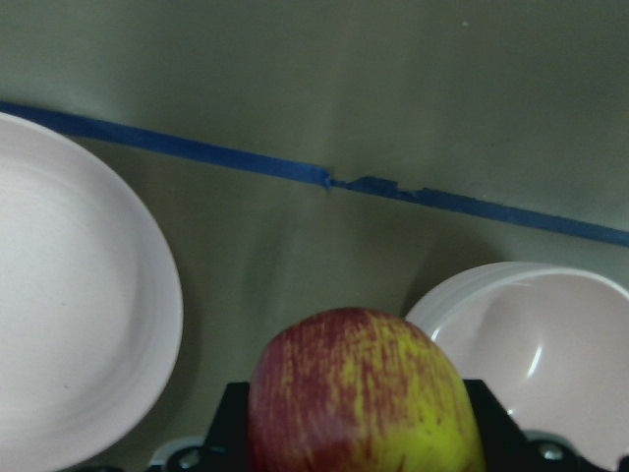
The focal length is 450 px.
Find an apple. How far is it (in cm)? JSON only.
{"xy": [355, 392], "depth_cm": 11.5}
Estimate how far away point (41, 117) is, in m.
0.226
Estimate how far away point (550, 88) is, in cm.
26.0
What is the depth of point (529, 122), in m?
0.264
